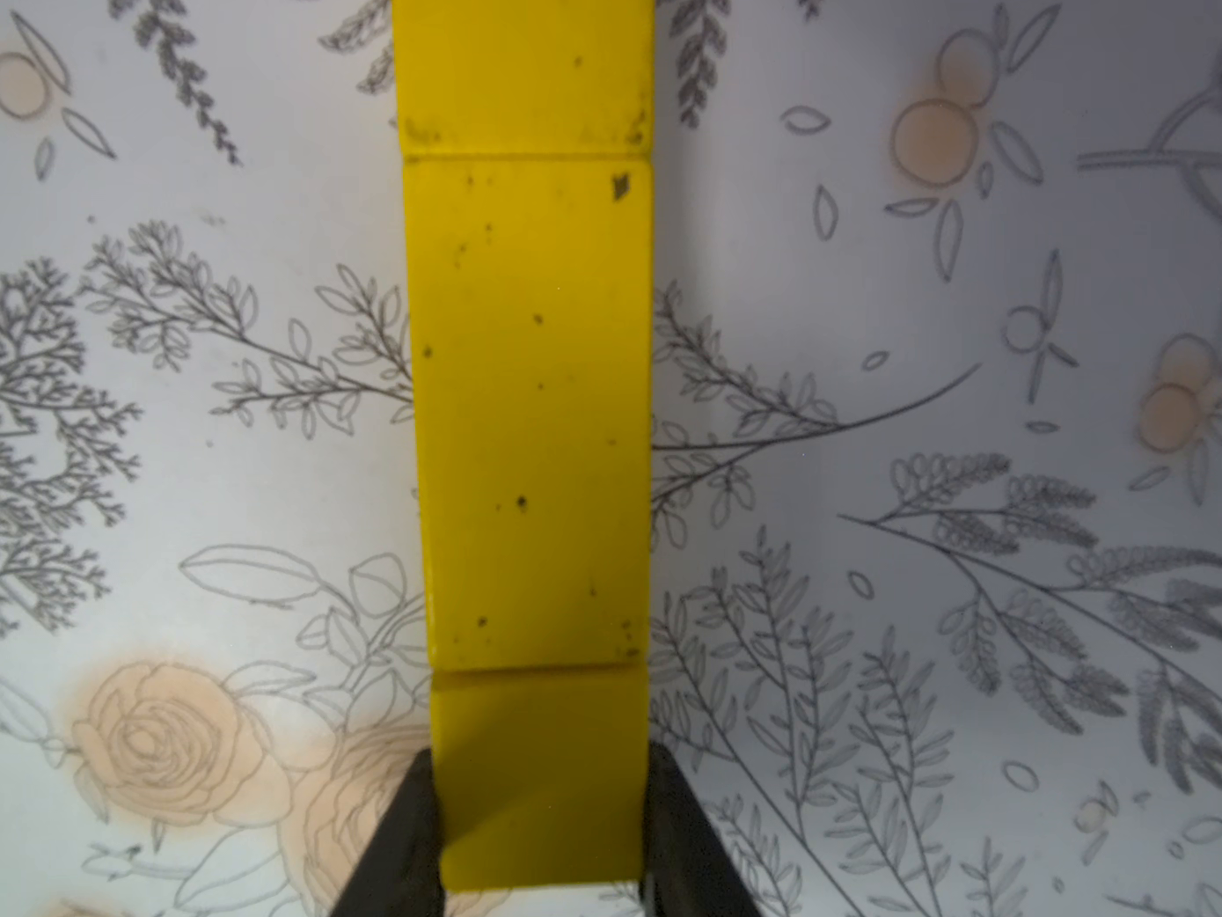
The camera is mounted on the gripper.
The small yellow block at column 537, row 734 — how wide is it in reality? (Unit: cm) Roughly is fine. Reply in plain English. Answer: Around 3cm across.
